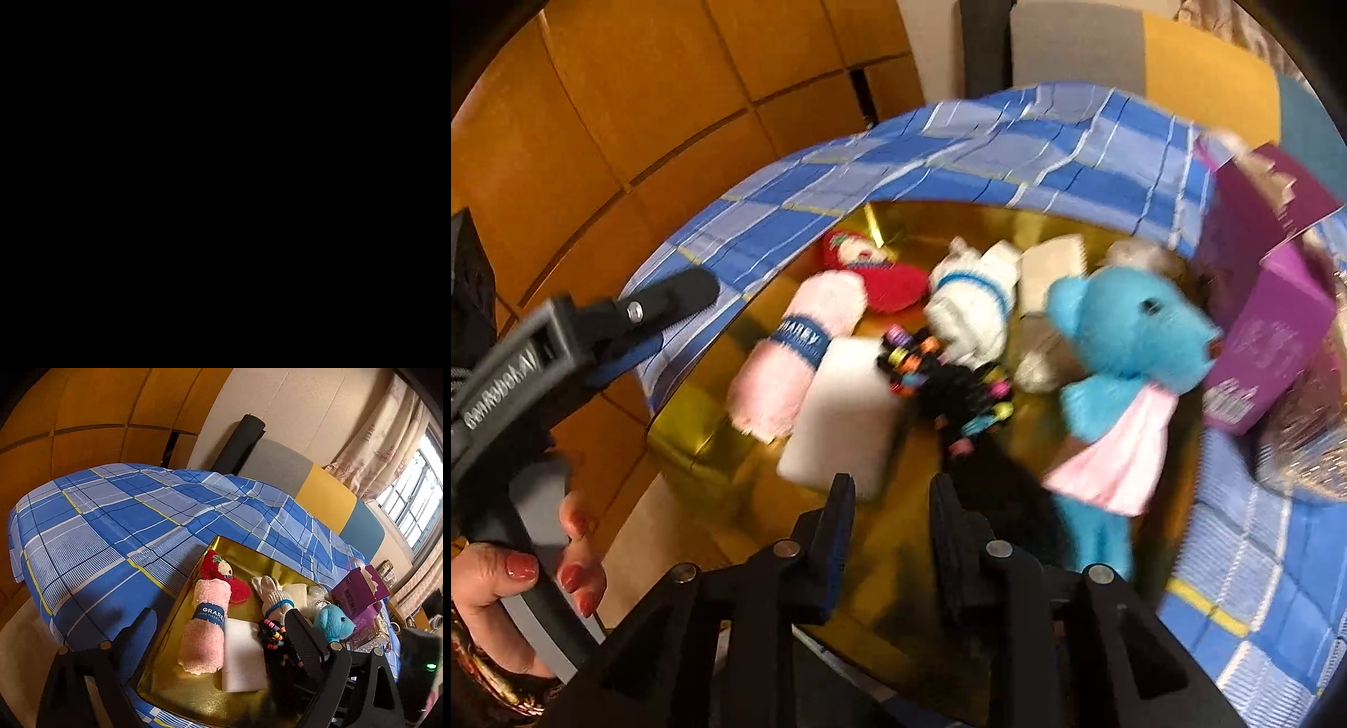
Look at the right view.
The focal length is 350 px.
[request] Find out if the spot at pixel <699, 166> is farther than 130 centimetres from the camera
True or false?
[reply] false
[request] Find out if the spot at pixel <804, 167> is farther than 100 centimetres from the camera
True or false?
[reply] false
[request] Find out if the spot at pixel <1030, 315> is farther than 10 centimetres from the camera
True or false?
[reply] true
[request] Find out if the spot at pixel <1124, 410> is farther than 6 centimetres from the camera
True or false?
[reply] true
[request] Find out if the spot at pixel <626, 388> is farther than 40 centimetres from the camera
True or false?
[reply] true
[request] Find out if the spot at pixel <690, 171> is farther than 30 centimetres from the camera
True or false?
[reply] true
